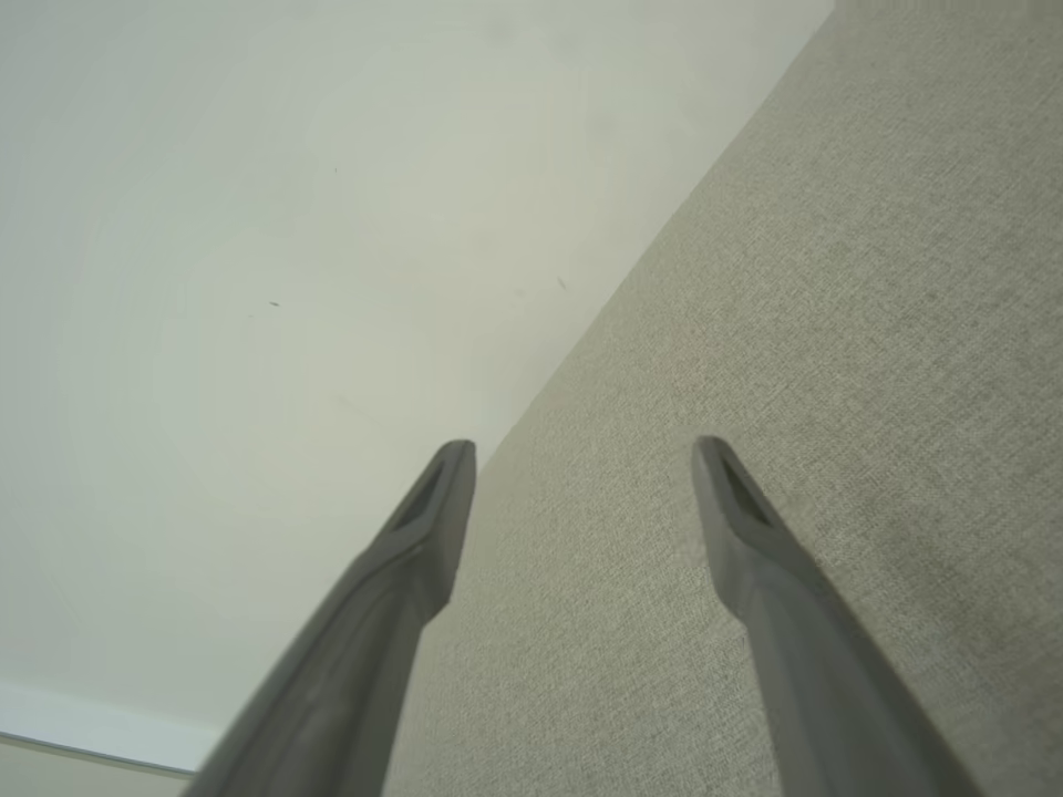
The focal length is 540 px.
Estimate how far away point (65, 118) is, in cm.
46.0
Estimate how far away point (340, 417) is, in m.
0.67
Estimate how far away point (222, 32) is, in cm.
44.1
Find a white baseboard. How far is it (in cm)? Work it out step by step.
Pixel: (28, 708)
Endpoints: (47, 747), (58, 693)
Size in pixels = √((58 − 47)² + (747 − 693)²) = 55 px
Real size ≈ 9.3 cm
Distance = focal length × real size ÷ size in pixels = 540 × 9.3 ÷ 55 = 91.3 cm
